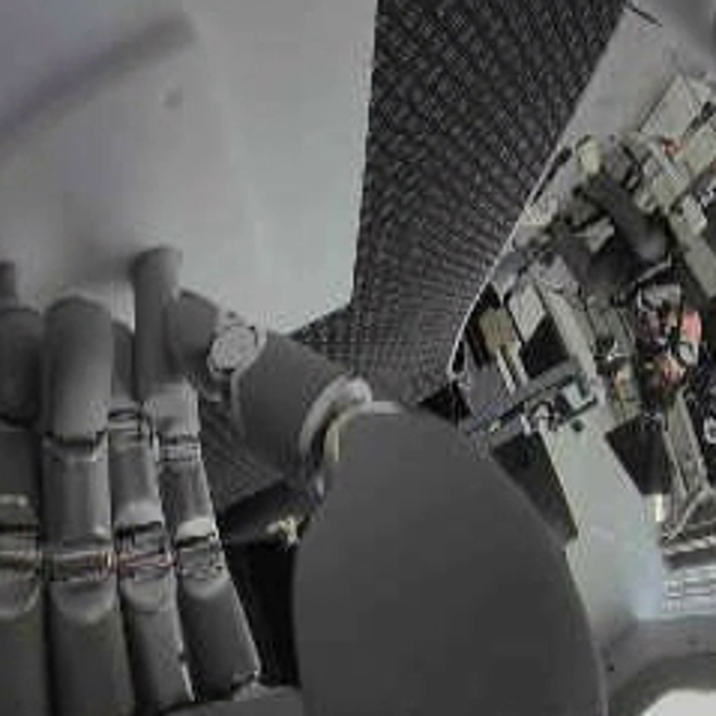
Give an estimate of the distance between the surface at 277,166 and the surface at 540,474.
Just about 129.1cm.
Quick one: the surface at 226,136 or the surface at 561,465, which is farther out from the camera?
That would be the surface at 561,465.
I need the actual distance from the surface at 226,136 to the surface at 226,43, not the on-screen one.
About 2.4cm, straight-line.
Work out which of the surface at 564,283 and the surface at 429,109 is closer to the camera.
The surface at 429,109.
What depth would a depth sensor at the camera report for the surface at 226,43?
The camera is 8.7cm from the surface at 226,43.
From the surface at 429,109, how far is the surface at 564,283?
I'd say 308.8cm.
